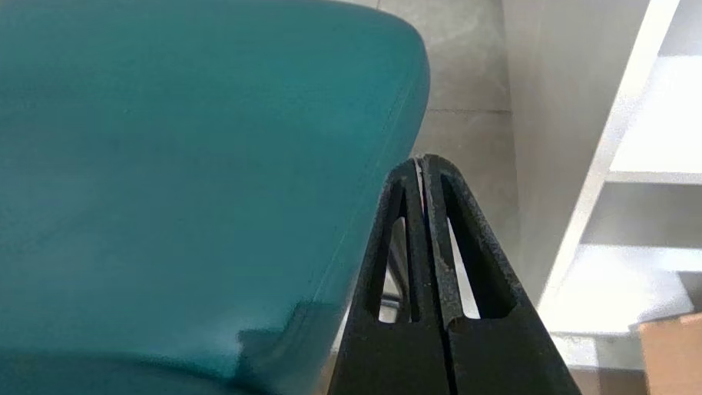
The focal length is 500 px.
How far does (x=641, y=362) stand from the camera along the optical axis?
75.0 centimetres

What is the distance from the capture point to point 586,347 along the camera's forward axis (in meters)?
0.775

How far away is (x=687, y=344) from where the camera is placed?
620 mm

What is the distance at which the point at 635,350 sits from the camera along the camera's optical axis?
0.760 m

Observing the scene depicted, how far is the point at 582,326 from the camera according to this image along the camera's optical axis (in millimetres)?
679

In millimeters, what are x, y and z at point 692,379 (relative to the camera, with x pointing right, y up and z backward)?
(425, -226, -587)

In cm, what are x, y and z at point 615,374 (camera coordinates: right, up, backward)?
(41.4, -27.7, -74.8)

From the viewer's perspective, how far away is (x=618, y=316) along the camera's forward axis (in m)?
0.680

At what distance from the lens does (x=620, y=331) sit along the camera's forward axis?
67.0 cm

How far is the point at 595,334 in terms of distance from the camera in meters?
0.678

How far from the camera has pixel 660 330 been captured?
65.7cm
